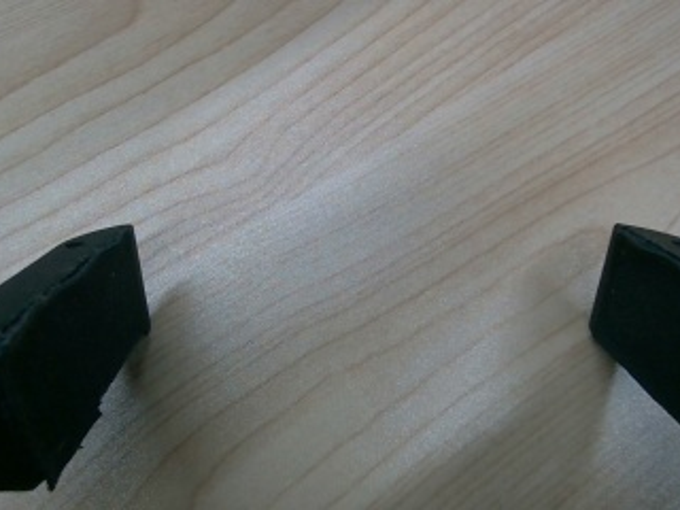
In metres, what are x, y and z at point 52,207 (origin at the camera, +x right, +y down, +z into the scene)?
(-0.068, -0.011, 0.108)

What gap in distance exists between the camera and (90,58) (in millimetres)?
124

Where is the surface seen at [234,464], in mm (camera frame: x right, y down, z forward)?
(-20, 41, 89)

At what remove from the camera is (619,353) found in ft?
0.287

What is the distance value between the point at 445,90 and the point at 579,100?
3.6cm

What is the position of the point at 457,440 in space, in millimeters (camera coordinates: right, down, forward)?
(23, 37, 91)

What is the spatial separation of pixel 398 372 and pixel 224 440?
1.47 inches

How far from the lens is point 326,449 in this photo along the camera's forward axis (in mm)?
90

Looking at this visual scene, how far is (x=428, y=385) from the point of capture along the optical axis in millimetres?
95

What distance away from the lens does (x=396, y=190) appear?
0.112m

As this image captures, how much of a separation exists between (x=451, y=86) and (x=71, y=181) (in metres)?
0.100

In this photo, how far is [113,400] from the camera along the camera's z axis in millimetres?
93

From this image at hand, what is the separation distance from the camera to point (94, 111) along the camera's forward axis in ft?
0.388

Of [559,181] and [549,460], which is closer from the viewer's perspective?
[549,460]

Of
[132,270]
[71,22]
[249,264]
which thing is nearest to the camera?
[132,270]

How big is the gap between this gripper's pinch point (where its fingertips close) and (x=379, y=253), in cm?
0.6

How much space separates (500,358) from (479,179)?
4.3 cm

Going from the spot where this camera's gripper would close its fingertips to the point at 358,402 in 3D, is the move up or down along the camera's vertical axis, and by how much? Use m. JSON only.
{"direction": "down", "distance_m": 0.028}

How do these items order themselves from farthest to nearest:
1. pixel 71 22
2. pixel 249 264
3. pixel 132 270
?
pixel 71 22 → pixel 249 264 → pixel 132 270

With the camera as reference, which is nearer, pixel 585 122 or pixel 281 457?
pixel 281 457

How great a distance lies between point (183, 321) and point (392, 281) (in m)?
0.046

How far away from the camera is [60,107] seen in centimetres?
11.8

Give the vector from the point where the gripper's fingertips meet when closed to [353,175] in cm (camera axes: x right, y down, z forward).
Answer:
(-0.6, -2.2, 0.1)

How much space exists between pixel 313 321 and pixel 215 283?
2.3 cm

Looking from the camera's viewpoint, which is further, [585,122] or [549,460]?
[585,122]

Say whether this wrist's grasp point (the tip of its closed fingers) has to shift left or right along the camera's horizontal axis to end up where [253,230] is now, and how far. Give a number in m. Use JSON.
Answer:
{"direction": "left", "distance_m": 0.029}

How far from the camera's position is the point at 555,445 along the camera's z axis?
0.300ft
